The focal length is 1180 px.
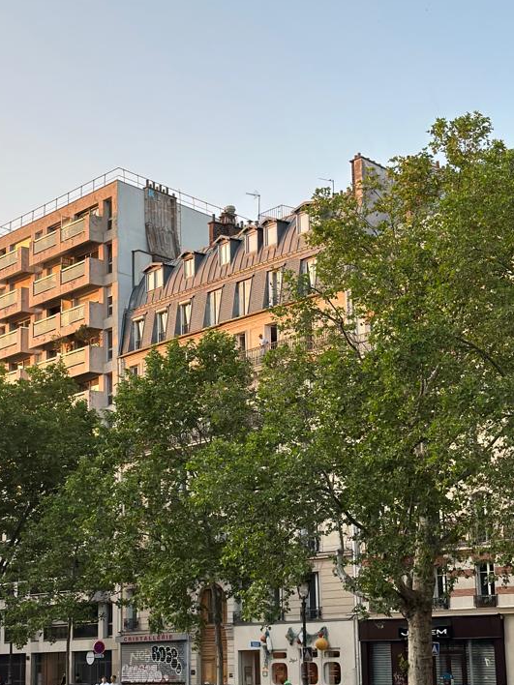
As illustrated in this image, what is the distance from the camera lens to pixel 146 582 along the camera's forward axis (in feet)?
134

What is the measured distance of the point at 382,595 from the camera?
107ft

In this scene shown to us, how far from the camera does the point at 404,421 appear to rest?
31769 millimetres

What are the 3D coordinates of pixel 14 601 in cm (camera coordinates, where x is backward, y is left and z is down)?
(-4927, 1024, 1091)

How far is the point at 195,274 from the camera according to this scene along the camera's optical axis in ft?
209

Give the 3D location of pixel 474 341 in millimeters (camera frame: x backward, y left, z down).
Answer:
(-29717, -5450, -32)

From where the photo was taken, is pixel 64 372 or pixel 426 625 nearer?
pixel 426 625

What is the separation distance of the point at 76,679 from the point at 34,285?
24.3 metres

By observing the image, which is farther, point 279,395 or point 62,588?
point 62,588

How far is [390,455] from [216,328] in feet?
76.3

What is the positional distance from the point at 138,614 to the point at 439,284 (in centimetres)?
3879

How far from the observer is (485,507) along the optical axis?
29.0m

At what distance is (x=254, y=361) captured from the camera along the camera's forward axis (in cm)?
5655

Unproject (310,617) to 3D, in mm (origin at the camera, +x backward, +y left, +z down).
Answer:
(-52782, -2400, 12394)

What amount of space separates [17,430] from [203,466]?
19951mm

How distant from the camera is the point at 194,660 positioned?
5866 centimetres

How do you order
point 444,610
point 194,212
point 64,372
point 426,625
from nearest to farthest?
point 426,625
point 444,610
point 64,372
point 194,212

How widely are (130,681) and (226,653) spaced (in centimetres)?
738

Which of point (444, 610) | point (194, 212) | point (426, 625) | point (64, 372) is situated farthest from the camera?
point (194, 212)

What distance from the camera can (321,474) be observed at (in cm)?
3477

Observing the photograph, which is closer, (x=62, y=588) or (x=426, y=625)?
(x=426, y=625)

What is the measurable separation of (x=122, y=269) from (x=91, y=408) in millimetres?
8364

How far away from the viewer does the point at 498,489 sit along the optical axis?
28.0 meters
